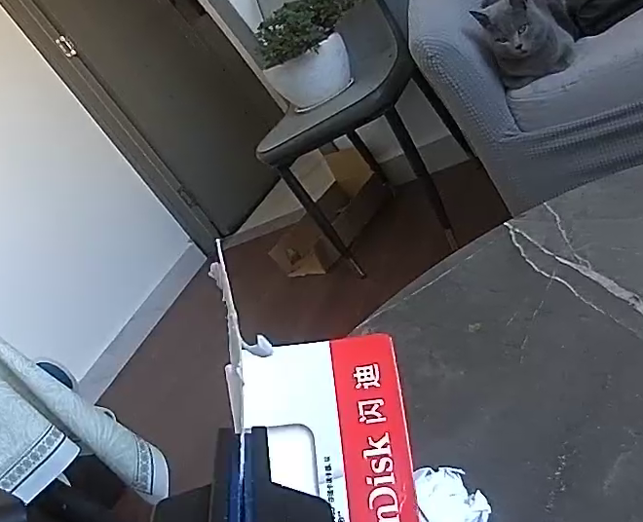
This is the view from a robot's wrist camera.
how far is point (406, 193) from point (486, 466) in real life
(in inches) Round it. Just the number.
66
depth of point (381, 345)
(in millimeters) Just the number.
170
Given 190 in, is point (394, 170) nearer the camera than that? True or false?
true
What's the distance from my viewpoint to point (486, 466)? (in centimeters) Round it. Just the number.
24
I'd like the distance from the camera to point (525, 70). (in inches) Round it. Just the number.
37
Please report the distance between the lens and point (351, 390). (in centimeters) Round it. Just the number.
16
